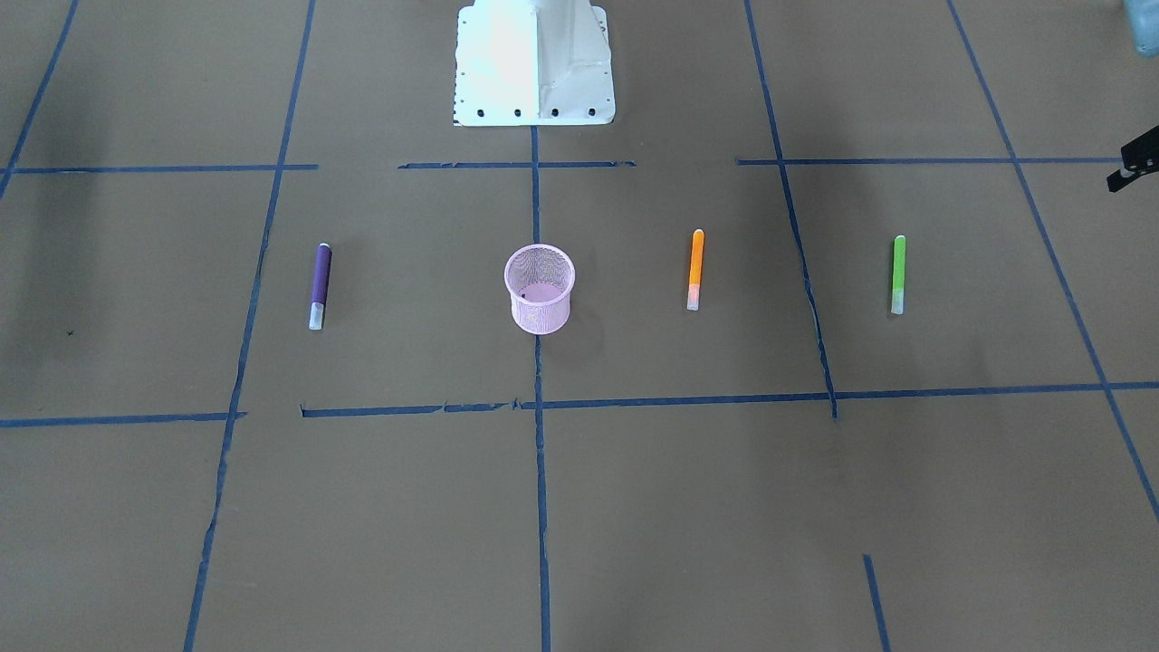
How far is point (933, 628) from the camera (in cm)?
74.7
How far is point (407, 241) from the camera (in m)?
0.93
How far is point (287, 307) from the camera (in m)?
0.88
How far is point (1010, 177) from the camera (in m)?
1.03
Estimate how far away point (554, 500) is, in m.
0.78
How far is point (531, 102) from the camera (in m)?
1.00
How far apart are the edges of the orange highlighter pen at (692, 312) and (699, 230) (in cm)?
13.2
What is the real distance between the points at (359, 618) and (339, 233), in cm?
52.9
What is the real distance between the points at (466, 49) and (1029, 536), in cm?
107.5
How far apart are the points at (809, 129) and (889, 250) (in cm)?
25.4
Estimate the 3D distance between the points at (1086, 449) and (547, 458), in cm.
72.7
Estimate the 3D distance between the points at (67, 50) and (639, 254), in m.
1.02
